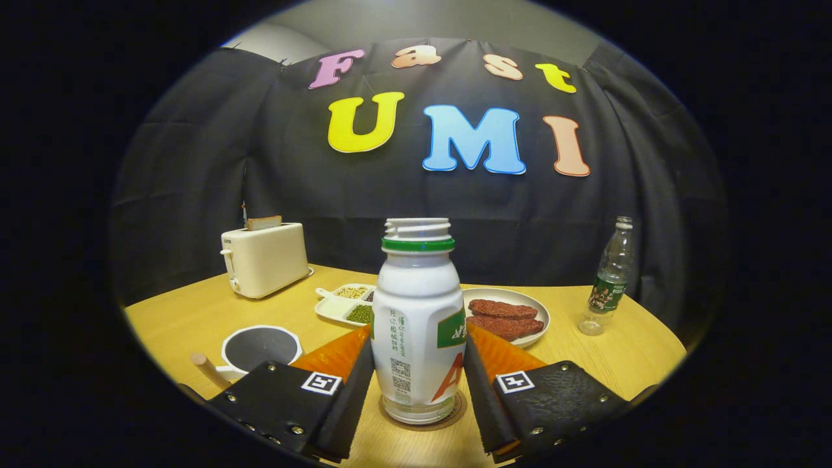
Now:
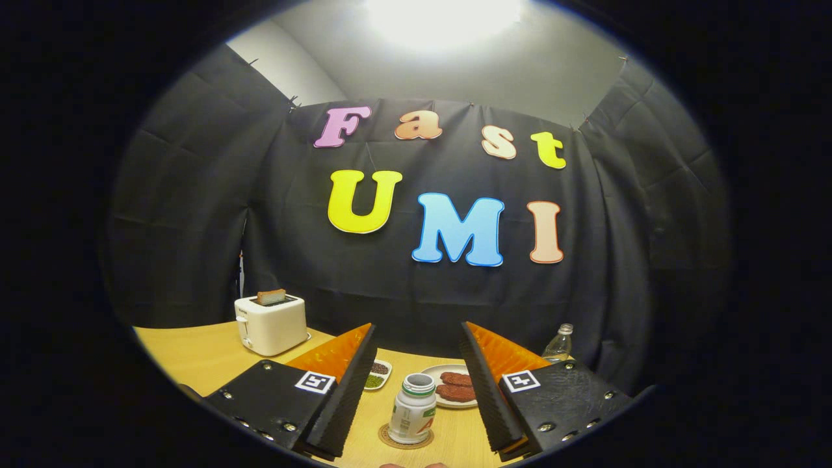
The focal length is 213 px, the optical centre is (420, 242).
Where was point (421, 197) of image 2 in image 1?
[427, 109]
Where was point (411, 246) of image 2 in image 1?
[421, 157]
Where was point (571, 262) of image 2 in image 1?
[598, 178]
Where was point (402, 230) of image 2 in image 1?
[409, 143]
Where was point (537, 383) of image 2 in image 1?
on the gripper
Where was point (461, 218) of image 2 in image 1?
[474, 126]
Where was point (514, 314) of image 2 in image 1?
[544, 232]
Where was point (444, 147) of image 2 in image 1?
[445, 70]
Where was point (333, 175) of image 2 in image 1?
[330, 106]
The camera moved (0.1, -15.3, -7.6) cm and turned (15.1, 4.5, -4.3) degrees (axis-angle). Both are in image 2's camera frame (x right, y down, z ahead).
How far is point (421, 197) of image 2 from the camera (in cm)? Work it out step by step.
Same point in image 1: (427, 109)
Lens distortion: too large to triangulate
Depth ≈ 79.9 cm
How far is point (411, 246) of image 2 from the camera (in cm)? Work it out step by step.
Same point in image 1: (421, 157)
Lens distortion: too large to triangulate
Depth ≈ 77.6 cm
